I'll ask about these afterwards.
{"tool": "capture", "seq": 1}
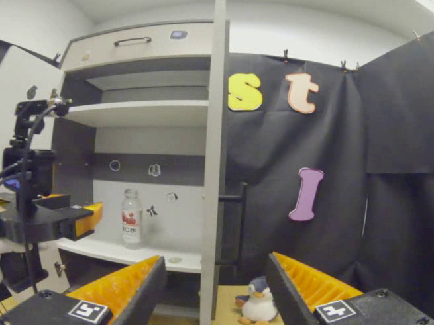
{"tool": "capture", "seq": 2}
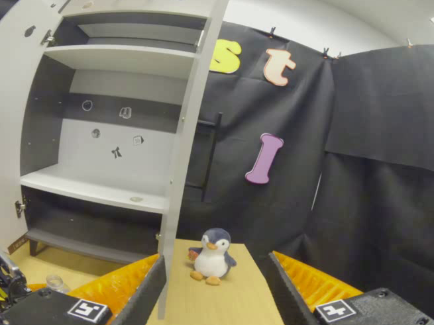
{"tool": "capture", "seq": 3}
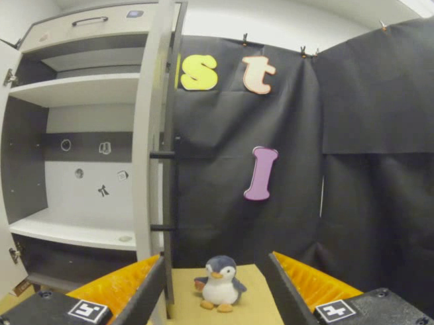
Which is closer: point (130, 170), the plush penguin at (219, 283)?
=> The plush penguin at (219, 283).
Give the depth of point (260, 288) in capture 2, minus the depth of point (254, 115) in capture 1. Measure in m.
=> -0.31 m.
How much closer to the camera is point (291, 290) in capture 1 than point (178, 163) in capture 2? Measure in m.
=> 0.19 m.
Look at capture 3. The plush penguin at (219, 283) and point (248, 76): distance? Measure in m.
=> 1.08 m.
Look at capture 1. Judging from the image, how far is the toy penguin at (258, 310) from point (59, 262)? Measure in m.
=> 0.70 m.
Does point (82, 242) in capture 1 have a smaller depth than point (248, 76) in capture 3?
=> Yes.
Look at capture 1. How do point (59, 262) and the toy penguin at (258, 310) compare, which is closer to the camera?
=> Point (59, 262).
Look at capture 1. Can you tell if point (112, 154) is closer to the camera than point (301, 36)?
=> Yes.
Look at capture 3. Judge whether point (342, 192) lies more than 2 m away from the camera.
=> No.
